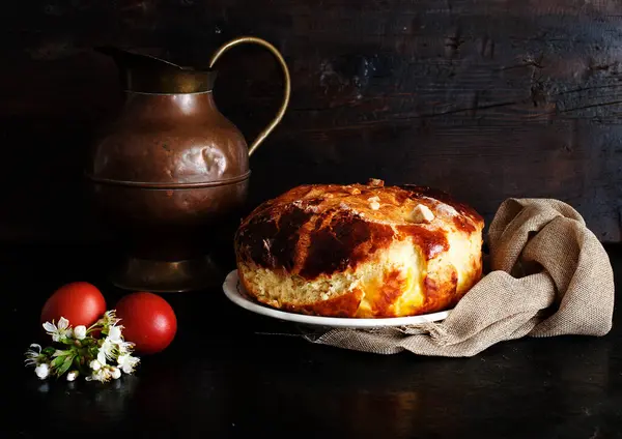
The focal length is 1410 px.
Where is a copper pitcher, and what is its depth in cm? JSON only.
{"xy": [171, 169], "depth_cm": 129.9}
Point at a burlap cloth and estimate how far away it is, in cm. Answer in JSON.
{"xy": [513, 290], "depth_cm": 121.1}
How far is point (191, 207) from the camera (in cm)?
131.6
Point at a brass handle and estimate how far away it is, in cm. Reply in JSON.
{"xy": [284, 74], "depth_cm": 140.8}
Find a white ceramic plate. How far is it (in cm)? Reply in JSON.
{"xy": [316, 320], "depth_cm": 116.7}
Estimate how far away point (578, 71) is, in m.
1.492
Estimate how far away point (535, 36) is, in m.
1.478
